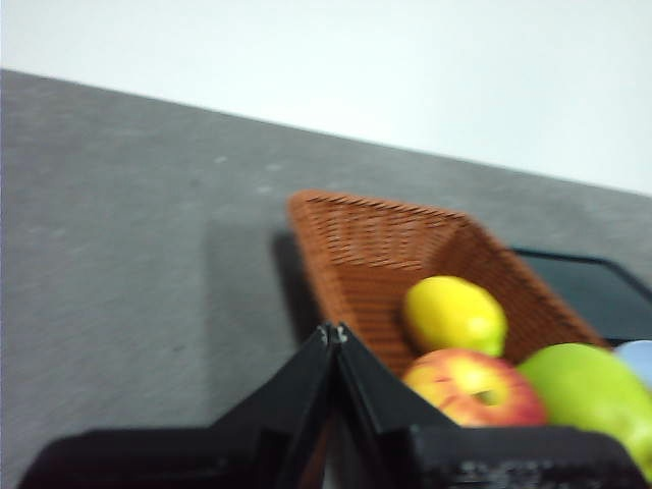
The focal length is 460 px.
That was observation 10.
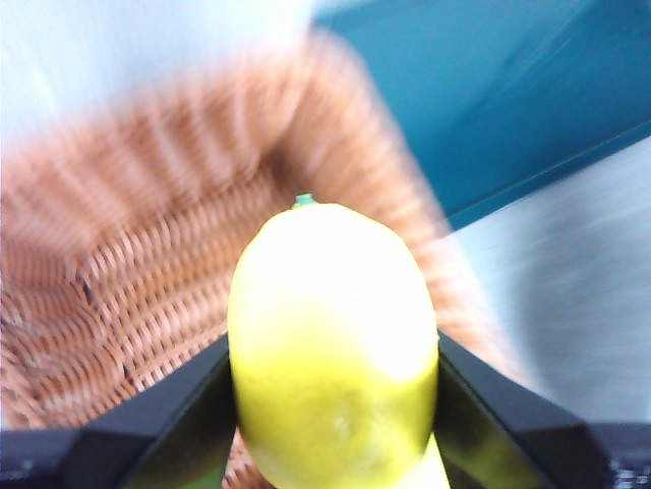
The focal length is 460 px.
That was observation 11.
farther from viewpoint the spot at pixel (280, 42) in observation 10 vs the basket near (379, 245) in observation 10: the spot at pixel (280, 42) in observation 10
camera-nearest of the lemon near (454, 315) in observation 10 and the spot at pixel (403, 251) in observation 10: the lemon near (454, 315) in observation 10
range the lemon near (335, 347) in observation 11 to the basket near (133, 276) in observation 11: 0.195m
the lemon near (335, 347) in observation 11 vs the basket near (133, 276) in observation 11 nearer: the lemon
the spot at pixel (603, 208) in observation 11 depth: 0.308m
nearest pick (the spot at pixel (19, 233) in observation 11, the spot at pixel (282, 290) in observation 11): the spot at pixel (282, 290) in observation 11
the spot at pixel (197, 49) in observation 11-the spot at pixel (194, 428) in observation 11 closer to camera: the spot at pixel (194, 428) in observation 11
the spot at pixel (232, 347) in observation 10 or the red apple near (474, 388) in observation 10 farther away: the spot at pixel (232, 347) in observation 10
